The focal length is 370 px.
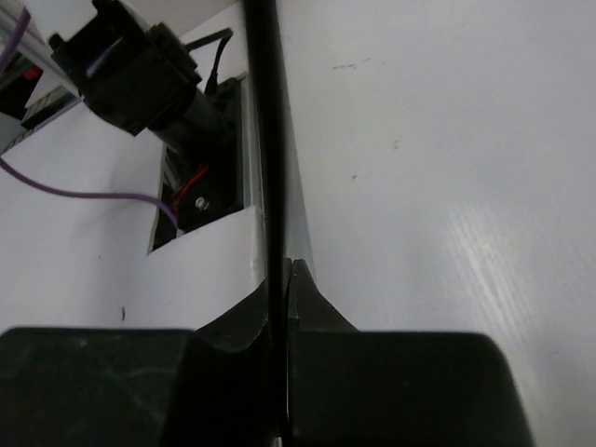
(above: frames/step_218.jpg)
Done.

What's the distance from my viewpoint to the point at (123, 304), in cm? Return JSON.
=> {"estimate_cm": 33.8}
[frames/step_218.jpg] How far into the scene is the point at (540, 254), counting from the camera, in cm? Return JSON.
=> {"estimate_cm": 19.9}
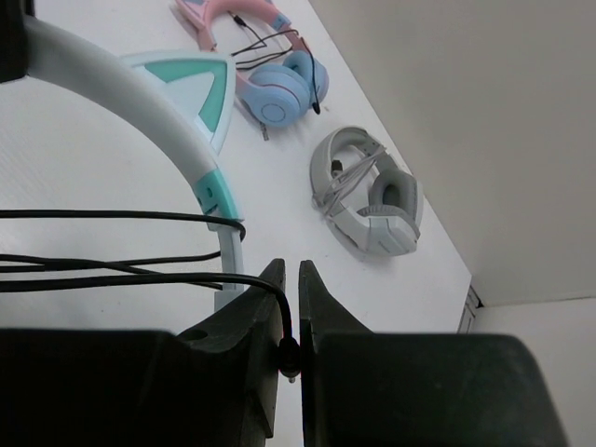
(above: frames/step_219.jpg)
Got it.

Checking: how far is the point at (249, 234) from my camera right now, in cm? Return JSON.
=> {"estimate_cm": 46.2}
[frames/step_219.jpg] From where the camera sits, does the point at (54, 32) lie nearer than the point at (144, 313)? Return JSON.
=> {"estimate": true}
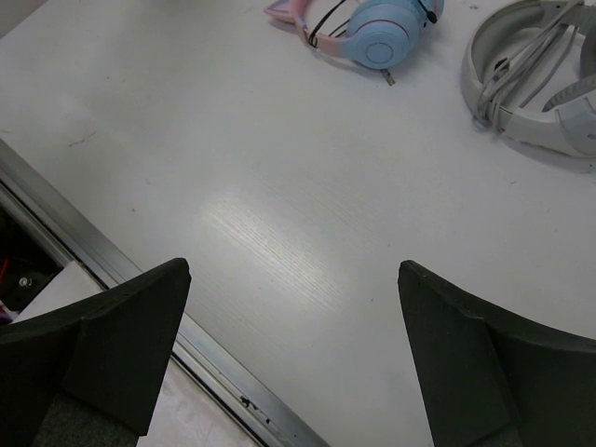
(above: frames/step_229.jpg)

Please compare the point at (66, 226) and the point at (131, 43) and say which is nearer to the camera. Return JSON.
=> {"estimate": "point at (66, 226)"}
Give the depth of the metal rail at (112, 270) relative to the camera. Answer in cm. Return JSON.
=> {"estimate_cm": 42.4}
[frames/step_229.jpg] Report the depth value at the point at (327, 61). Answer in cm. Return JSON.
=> {"estimate_cm": 49.4}
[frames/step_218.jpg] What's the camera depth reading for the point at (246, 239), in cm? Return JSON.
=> {"estimate_cm": 30.0}
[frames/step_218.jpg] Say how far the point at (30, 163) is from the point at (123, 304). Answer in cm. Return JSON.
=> {"estimate_cm": 46.7}
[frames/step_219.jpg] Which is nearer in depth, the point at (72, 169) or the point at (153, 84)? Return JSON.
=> {"estimate": "point at (153, 84)"}
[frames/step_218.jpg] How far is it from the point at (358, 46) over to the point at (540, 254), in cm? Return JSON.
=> {"estimate_cm": 26.8}
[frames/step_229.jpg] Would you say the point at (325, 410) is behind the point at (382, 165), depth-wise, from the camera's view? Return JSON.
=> {"estimate": false}
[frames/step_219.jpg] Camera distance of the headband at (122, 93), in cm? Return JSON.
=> {"estimate_cm": 13.9}
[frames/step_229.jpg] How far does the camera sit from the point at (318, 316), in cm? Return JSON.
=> {"estimate_cm": 38.3}
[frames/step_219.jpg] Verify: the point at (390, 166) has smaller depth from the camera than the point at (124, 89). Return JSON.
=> {"estimate": false}
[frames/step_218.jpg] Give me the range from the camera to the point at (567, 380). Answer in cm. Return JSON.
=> {"estimate_cm": 16.7}
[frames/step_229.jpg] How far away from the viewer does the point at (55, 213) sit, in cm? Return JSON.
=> {"estimate_cm": 46.0}
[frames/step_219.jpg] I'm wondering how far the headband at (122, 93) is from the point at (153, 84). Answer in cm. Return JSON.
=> {"estimate_cm": 1.2}
